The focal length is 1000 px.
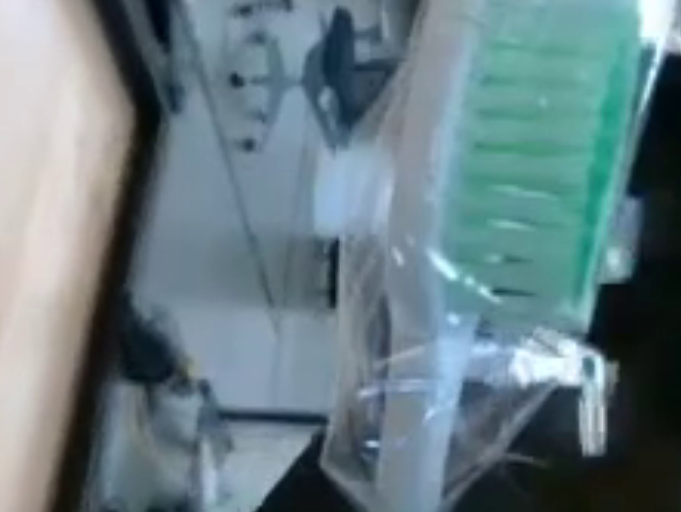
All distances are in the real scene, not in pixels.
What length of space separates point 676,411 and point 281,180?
5323 mm

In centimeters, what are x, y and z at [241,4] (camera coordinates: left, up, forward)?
(46.0, 114.9, 462.0)

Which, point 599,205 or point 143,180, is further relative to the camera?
point 143,180

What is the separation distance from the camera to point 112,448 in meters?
0.545

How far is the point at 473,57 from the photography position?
3.67 inches

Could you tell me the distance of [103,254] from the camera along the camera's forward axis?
22.56 inches

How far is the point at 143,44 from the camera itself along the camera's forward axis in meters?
0.582

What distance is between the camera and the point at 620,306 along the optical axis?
0.579 ft

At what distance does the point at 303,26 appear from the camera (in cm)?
527.3

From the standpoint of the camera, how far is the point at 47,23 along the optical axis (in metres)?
0.483

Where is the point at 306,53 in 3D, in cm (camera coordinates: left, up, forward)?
(18.0, 101.7, 510.3)

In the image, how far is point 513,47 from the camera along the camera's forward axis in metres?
0.094

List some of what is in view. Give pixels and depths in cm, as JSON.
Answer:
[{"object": "wrapped green-bristled toothbrush", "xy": [488, 205], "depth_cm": 9.1}]

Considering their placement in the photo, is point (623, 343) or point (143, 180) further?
point (143, 180)

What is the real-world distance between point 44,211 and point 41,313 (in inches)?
1.97

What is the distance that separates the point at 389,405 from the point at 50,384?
0.442 meters

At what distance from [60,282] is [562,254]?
1.479ft

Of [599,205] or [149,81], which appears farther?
[149,81]
